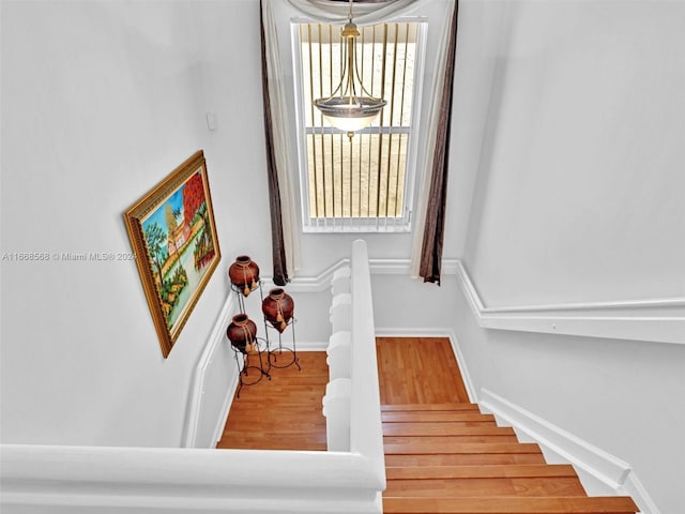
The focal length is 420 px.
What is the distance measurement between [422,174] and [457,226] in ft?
2.18

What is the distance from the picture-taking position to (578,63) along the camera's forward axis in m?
2.06

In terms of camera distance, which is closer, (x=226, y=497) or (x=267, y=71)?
(x=226, y=497)

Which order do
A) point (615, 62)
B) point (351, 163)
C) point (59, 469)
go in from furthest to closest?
point (351, 163)
point (615, 62)
point (59, 469)

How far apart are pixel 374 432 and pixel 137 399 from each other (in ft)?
4.68

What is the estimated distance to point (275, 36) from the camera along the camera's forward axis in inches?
118

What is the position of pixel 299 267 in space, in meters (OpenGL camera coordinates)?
(-0.41, -0.10, -3.95)

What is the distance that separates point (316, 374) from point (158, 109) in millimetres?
2723

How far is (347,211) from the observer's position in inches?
153

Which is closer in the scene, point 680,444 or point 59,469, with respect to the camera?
point 59,469

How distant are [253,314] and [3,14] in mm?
3204

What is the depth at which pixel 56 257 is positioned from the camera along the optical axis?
1.56m

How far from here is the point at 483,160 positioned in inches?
136

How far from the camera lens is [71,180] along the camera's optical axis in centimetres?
165

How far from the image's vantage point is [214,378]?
3330 millimetres

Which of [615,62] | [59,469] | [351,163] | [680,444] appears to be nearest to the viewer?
[59,469]

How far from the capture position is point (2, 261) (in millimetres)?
1321

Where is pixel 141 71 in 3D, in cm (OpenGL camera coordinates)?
(-105, 97, -221)

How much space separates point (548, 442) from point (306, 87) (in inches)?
115

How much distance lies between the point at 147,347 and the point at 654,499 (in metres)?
2.29

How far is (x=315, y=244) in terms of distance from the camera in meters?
3.96

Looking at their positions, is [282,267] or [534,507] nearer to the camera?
[534,507]

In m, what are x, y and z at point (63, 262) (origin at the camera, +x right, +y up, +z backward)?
(-1.05, -0.02, -1.59)
